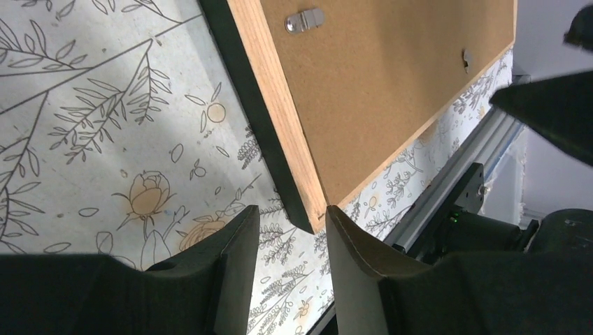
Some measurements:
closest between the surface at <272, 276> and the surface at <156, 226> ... surface at <156, 226>
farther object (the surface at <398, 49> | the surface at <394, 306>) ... surface at <398, 49>
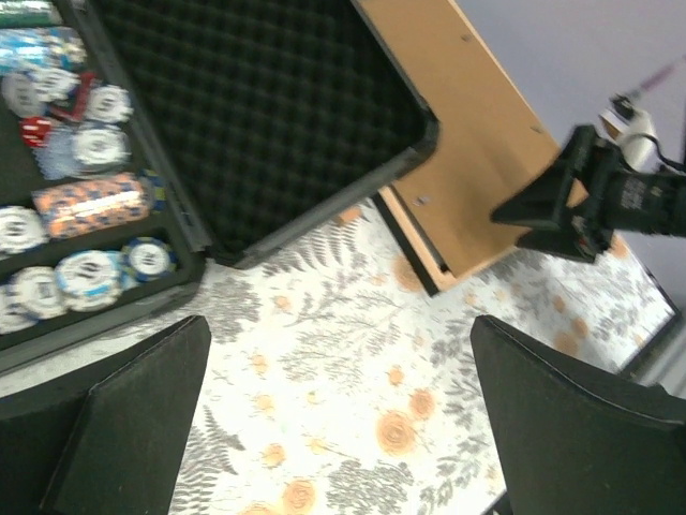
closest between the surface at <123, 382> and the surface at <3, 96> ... surface at <123, 382>
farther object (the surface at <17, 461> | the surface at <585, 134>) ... surface at <585, 134>
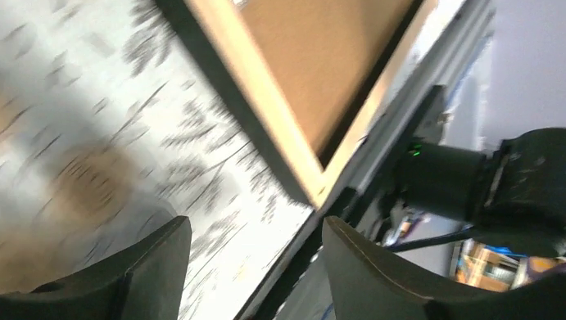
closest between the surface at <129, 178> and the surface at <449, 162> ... surface at <129, 178>
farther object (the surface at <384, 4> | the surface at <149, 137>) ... surface at <384, 4>
